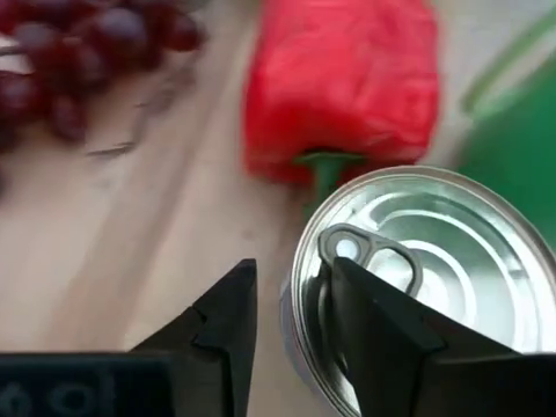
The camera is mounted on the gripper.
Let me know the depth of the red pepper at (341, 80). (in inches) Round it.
4 in
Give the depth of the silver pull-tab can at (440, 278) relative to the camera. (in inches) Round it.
4 in
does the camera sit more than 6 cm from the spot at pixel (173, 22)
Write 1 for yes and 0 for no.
1
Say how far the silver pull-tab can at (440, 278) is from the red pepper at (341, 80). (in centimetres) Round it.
6 cm
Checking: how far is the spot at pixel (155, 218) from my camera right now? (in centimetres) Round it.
12 cm
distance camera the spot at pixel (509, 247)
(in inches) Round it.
4 in
